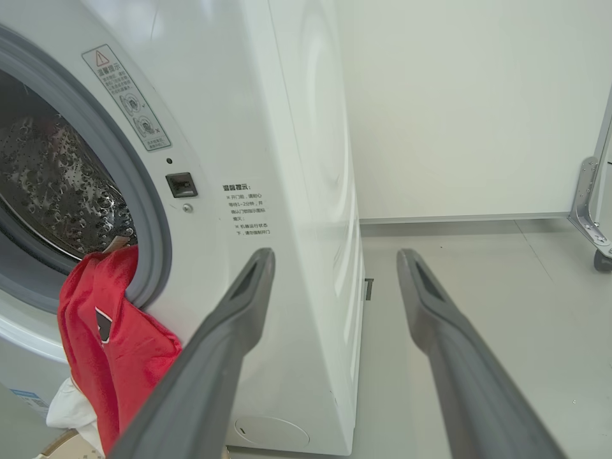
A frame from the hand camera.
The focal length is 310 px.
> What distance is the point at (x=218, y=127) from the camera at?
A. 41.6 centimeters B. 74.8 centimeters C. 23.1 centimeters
C. 23.1 centimeters
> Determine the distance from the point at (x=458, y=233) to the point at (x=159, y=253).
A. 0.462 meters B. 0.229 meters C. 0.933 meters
C. 0.933 meters
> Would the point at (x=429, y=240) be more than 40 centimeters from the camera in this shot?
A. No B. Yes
B. Yes
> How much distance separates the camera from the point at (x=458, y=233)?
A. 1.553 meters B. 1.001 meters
B. 1.001 meters
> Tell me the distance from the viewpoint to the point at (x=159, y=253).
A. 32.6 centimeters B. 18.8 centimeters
A. 32.6 centimeters
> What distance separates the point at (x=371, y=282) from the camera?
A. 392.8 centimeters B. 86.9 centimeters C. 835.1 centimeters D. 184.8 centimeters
B. 86.9 centimeters
